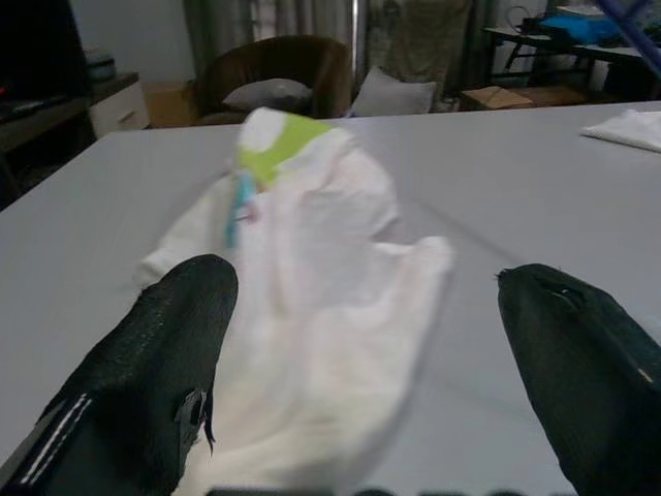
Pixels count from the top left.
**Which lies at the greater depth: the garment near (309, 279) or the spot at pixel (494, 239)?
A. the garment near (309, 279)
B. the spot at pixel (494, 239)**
B

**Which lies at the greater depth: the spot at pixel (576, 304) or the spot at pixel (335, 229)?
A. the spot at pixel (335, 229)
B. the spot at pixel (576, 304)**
A

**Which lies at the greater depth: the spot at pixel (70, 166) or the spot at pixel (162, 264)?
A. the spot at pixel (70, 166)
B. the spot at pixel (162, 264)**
A

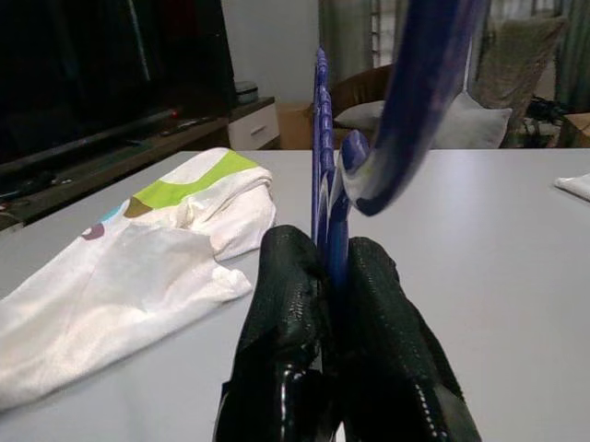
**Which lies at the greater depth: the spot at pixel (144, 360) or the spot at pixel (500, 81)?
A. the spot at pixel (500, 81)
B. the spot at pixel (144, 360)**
A

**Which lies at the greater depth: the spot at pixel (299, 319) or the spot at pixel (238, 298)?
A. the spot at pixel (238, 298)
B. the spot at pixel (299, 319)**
A

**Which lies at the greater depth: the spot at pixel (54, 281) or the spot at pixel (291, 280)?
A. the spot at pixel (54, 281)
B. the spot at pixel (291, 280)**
A

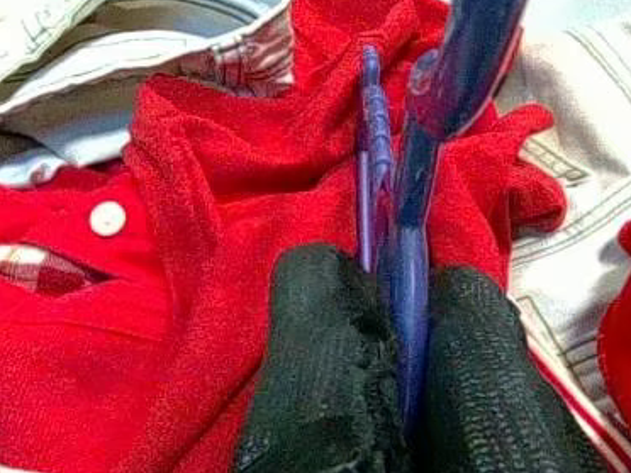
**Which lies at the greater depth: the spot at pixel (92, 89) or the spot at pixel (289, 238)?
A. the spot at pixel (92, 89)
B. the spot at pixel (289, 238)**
A

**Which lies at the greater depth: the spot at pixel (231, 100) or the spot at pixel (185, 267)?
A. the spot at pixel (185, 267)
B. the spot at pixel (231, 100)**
B

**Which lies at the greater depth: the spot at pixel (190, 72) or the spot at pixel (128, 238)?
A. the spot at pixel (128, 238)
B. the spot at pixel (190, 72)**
B

